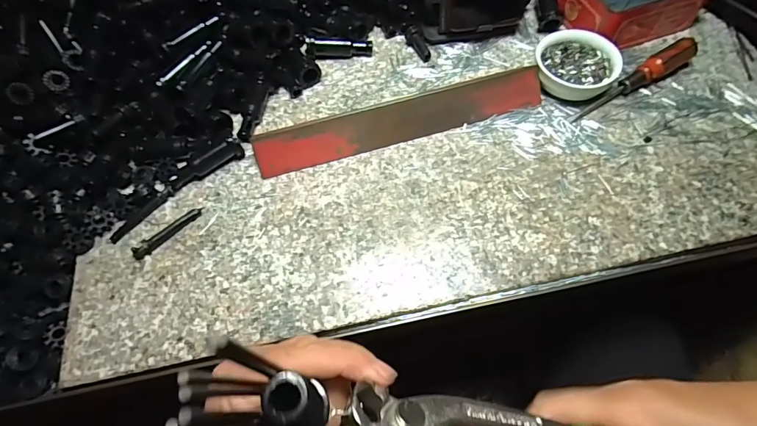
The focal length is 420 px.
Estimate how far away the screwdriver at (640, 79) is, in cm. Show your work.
Opposite edges: (569, 118), (697, 45)
Physical span across the line of sight ≈ 13.3 cm
Span in the image = √((697 − 569)² + (118 − 45)²) = 147 px
Depth = focal length × physical span ÷ span in the image = 420 × 13.3 ÷ 147 = 38.0 cm
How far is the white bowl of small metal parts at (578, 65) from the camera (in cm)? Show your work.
Opposite edges: (536, 62), (623, 62)
Physical span across the line of sight ≈ 7.9 cm
Span in the image = 623 − 536 = 87 px
Depth = focal length × physical span ÷ span in the image = 420 × 7.9 ÷ 87 = 38.1 cm
